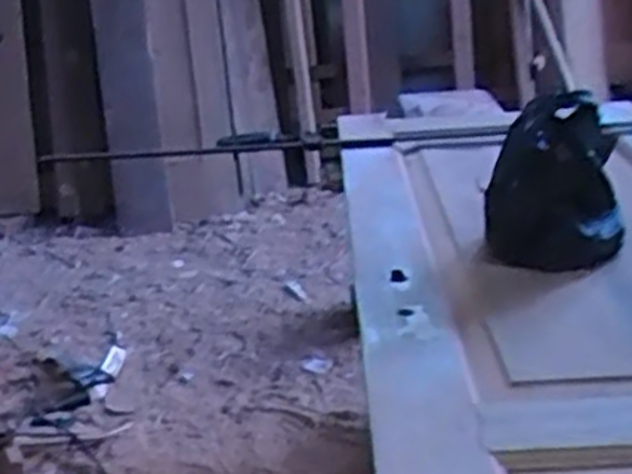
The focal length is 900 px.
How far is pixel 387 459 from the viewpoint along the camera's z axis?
70.5 cm

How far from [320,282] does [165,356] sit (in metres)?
0.519

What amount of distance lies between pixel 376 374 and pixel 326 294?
5.623 feet

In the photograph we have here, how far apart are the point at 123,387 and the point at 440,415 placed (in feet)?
5.018

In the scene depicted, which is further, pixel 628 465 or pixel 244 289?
pixel 244 289

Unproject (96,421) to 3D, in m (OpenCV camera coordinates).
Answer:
(-0.502, 0.422, 2.063)

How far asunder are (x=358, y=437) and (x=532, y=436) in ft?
4.010

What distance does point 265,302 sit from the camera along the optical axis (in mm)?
2561

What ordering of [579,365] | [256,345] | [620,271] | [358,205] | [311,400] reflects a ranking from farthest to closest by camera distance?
[256,345]
[311,400]
[358,205]
[620,271]
[579,365]

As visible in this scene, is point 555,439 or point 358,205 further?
point 358,205

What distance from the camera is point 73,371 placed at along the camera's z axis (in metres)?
2.291

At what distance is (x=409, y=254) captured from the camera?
108.7 cm

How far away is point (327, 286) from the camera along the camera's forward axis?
2580 millimetres

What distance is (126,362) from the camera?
2.294 metres

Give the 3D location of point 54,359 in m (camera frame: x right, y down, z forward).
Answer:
(-0.694, 0.323, 2.385)

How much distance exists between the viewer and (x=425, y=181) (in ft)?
4.328

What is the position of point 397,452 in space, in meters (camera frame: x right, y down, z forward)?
(0.064, 0.170, 0.711)

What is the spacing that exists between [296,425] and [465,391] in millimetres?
1289

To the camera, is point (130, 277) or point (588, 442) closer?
point (588, 442)

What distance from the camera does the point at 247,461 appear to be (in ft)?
6.450

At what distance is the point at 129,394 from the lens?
2.146 meters

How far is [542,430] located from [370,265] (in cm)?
38.0

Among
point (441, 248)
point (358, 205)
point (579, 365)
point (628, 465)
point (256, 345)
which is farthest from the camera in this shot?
point (256, 345)
